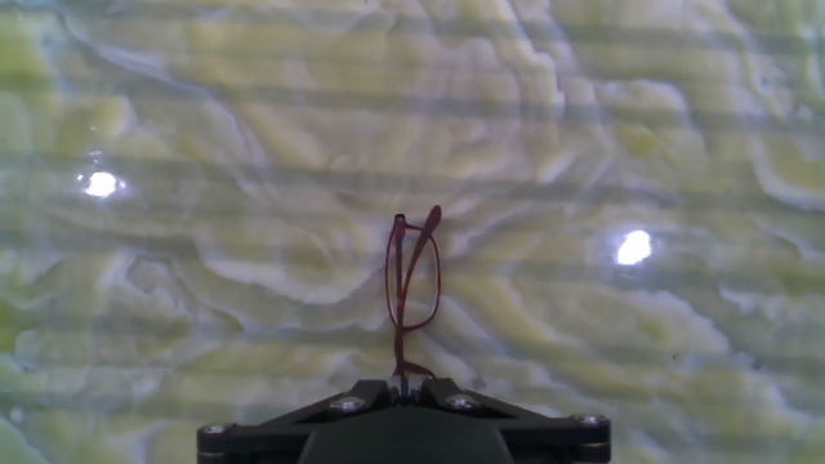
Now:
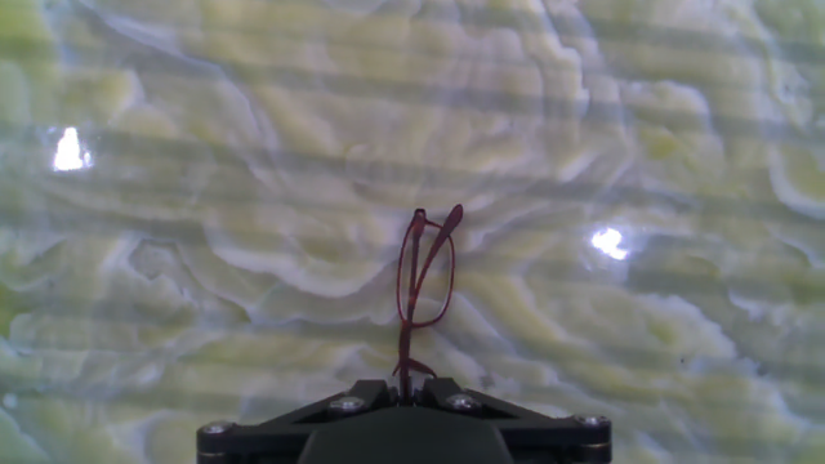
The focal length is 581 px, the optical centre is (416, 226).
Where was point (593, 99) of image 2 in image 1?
[569, 102]
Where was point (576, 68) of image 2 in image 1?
[551, 72]
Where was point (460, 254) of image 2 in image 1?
[445, 258]
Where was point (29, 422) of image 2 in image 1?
[35, 436]
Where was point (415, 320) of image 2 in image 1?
[405, 323]
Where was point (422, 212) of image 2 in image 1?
[401, 216]
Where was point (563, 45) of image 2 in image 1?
[537, 51]
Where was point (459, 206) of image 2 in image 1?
[437, 208]
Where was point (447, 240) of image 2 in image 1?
[430, 244]
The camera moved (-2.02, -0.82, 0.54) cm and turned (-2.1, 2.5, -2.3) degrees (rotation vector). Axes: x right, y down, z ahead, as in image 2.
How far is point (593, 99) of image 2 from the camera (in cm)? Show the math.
In image 1: (569, 102)
Lens distortion: small
Corrected for the turn = (569, 102) rotated by (2.1, -2.5, 2.3) degrees = (549, 87)
Parallax in x = 549 - 593 = -44 px
Pixels from centre = 549 - 416 = 133 px
Depth = (focal length · move right - pixels from centre · move ahead) / parallax = (581 · (-2.02) - 133 · 0.54) / (-44) = (-1173.62 - 71.82) / (-44) = -1245.44 / (-44) = 28.3 cm
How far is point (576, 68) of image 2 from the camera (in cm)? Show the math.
In image 1: (551, 72)
Lens distortion: small
Corrected for the turn = (551, 72) rotated by (2.1, -2.5, 2.3) degrees = (532, 56)
Parallax in x = 532 - 576 = -44 px
Pixels from centre = 532 - 416 = 116 px
Depth = (focal length · move right - pixels from centre · move ahead) / parallax = (581 · (-2.02) - 116 · 0.54) / (-44) = (-1173.62 - 62.64) / (-44) = -1236.26 / (-44) = 28.1 cm
